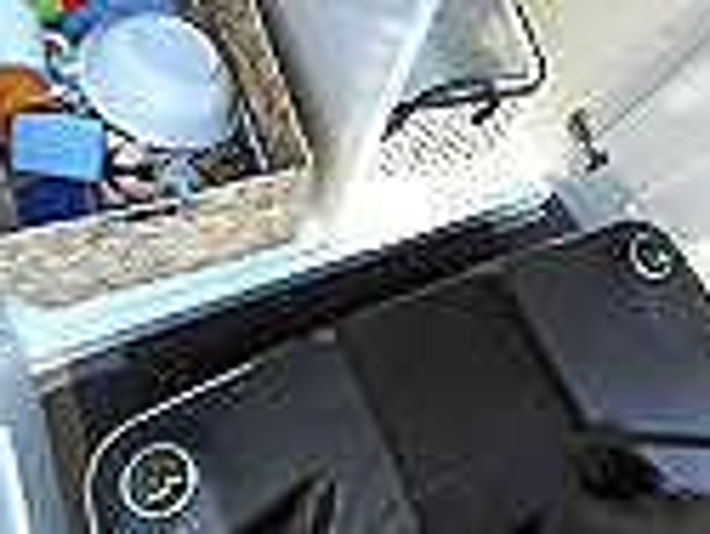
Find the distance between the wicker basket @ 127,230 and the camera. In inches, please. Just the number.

19.3

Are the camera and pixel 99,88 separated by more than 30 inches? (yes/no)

no

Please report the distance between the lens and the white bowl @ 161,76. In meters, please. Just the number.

0.578

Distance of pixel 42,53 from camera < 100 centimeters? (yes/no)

yes

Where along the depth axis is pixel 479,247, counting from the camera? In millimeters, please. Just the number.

845

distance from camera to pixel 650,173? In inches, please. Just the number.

26.3

